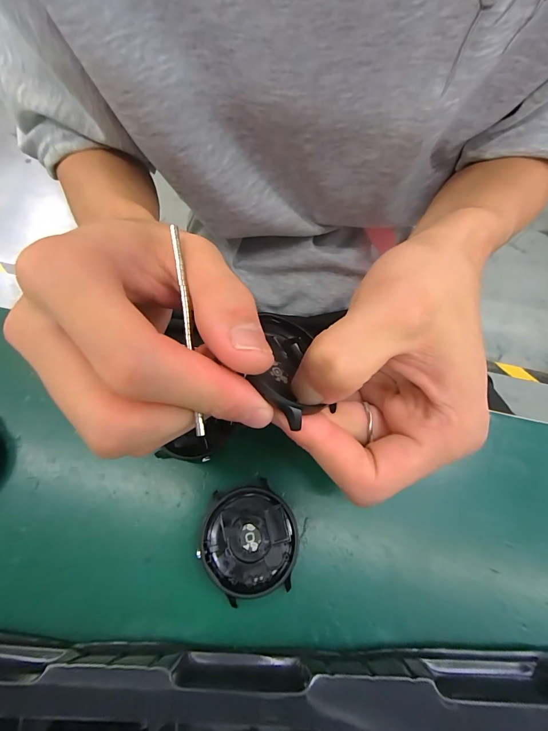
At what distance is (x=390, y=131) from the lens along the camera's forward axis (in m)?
0.23

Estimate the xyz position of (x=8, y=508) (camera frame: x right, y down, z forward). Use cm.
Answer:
(-13.5, 7.2, 16.5)

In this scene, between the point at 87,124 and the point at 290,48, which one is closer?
the point at 290,48

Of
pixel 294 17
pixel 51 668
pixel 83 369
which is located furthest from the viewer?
pixel 294 17

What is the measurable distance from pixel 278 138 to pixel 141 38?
0.342ft

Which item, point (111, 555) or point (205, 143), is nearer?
point (111, 555)

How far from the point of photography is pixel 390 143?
0.775 feet

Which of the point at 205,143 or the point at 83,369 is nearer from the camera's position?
the point at 83,369

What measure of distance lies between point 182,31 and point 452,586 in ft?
1.14

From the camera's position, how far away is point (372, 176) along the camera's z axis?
0.26 metres

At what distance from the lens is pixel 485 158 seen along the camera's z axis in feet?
0.85

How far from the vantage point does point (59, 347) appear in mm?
102

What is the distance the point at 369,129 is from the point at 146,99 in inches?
6.16

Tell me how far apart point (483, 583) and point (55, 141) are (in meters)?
0.42

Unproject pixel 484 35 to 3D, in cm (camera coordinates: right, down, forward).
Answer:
(11.4, -17.9, 17.6)

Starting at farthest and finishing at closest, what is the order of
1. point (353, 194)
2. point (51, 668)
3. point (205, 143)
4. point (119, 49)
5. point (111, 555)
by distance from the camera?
point (353, 194) > point (205, 143) > point (119, 49) > point (111, 555) > point (51, 668)

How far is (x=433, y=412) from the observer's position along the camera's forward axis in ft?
0.39

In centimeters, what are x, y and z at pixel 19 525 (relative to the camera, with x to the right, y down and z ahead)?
(-12.7, 8.0, 16.1)

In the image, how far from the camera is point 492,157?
256 millimetres

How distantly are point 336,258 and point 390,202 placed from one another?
8.7 cm

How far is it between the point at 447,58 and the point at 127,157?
0.853 feet

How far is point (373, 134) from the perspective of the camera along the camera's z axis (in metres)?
0.24

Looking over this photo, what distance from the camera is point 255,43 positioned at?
19.3 centimetres
